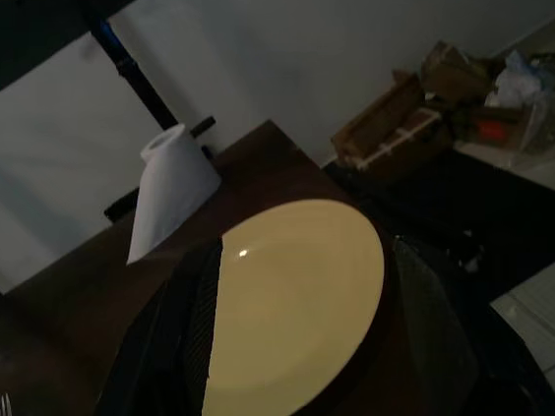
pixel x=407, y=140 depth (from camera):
53 inches
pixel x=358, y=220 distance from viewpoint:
11 inches
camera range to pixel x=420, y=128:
53 inches
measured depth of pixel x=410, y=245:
4 inches
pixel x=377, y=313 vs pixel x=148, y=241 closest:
pixel x=377, y=313
